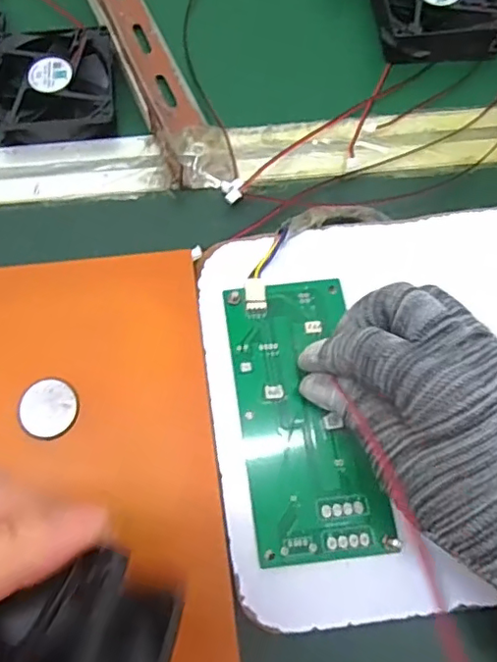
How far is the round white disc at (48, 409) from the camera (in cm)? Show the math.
Edge pixels: (49, 377), (49, 440)
Real size ≈ 3.2 cm
Size in pixels = 440 − 377 = 63 px
Focal length ≈ 570 px
Depth = focal length × real size ÷ size in pixels = 570 × 3.2 ÷ 63 = 29.0 cm
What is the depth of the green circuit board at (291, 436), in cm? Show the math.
Edge pixels: (292, 283), (331, 561)
Real size ≈ 14.1 cm
Size in pixels = √((331 − 292)² + (561 − 283)²) = 281 px
Depth = focal length × real size ÷ size in pixels = 570 × 14.1 ÷ 281 = 28.6 cm
